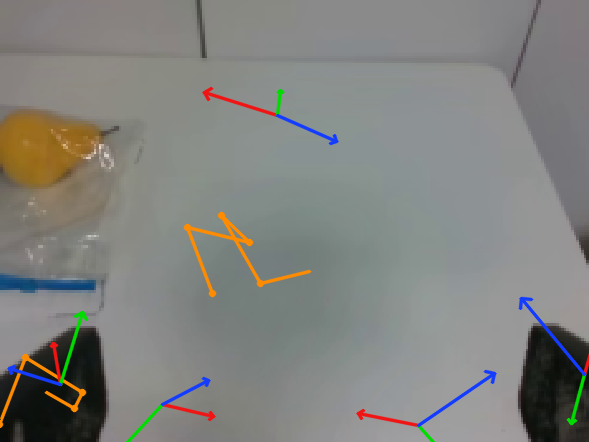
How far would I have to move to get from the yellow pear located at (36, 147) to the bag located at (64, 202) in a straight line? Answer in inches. Just about 2.2 in.
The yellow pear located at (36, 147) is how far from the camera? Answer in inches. About 20.0 in from the camera.
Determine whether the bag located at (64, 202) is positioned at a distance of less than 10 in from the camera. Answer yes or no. no
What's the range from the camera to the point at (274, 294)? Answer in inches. 18.1 in.
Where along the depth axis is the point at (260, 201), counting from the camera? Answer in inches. Around 21.1 in.
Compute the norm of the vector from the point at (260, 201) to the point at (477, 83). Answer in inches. Close to 12.9 in.
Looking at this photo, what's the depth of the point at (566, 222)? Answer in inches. That's 20.4 in.
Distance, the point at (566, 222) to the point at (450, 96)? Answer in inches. I'd say 8.5 in.
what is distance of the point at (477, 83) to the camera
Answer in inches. Approximately 26.8 in.
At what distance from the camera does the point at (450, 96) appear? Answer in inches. Its depth is about 26.0 in.
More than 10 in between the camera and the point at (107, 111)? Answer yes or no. yes
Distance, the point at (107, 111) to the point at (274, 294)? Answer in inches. approx 12.7 in
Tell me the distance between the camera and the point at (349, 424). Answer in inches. About 15.1 in.
